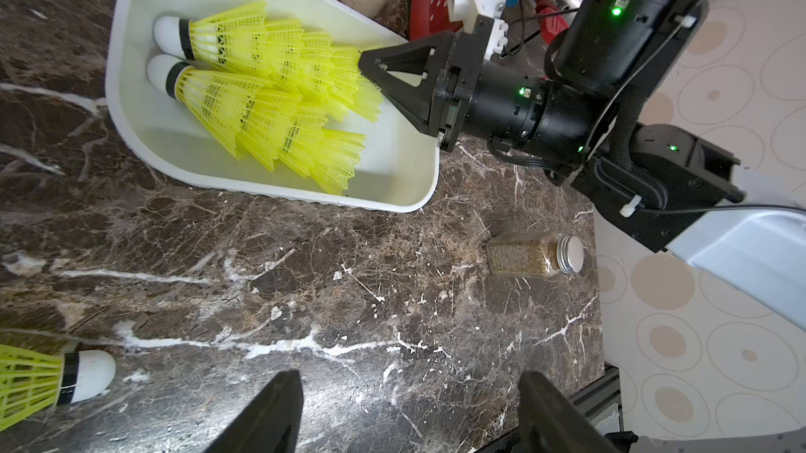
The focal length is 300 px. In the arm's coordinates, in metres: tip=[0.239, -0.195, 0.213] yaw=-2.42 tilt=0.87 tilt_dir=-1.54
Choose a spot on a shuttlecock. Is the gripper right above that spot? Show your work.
Shuttlecock: pixel (58, 387)
Going straight down, the gripper lands at: (263, 311)
Offset right in the image ~ -0.109 m
Offset up in the image ~ -0.027 m
Image right, in the arm's axes = (cos(yaw), sin(yaw)) = (cos(-2.42), sin(-2.42)) = (-0.751, -0.661)
Image up, in the arm's axes = (-sin(yaw), cos(yaw)) = (0.661, -0.751)
Move = offset right * image right + offset up * image up = -0.109 * (-0.751, -0.661) + (-0.027) * (0.661, -0.751) = (0.064, 0.092) m
Target = tip + move = (0.239, -0.195) + (0.064, 0.092) = (0.303, -0.103) m
Distance to move = sqrt(0.064**2 + 0.092**2) = 0.112 m
Lined up (within 0.02 m)? 0.112 >= 0.02, so no
